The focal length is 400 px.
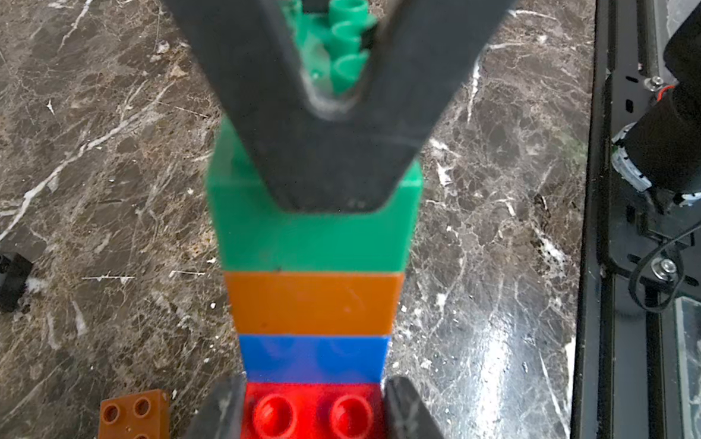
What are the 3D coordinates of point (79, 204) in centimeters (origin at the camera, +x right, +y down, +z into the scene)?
(-20.5, -1.1, 28.2)

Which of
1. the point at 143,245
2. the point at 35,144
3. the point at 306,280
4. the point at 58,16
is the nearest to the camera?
the point at 306,280

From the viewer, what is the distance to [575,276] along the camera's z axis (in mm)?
309

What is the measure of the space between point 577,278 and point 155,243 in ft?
0.994

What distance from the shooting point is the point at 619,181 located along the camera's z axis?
33.6 cm

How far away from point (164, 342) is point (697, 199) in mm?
394

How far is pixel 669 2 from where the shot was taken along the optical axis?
0.458m

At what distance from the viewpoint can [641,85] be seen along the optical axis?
0.388m

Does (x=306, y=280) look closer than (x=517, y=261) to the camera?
Yes

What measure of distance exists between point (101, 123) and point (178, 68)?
0.084m

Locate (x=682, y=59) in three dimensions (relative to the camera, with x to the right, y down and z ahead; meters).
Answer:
(0.213, -0.099, 0.273)

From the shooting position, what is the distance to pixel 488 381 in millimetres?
271

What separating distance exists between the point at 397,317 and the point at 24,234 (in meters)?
0.270

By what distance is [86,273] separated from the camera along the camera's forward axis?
26.3 centimetres

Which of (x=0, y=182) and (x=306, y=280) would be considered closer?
(x=306, y=280)

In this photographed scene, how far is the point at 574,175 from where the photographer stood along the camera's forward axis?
13.75 inches

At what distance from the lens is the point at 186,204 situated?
0.963 ft

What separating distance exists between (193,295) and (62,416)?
9.3cm

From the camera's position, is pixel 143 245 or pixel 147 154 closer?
pixel 143 245

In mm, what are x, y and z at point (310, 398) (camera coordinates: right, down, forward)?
(-9, 36, 92)

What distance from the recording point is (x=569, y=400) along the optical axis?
0.897 ft

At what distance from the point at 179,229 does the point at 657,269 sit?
1.105ft

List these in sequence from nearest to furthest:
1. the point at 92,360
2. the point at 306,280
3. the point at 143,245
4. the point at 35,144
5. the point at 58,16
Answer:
the point at 306,280
the point at 92,360
the point at 143,245
the point at 35,144
the point at 58,16
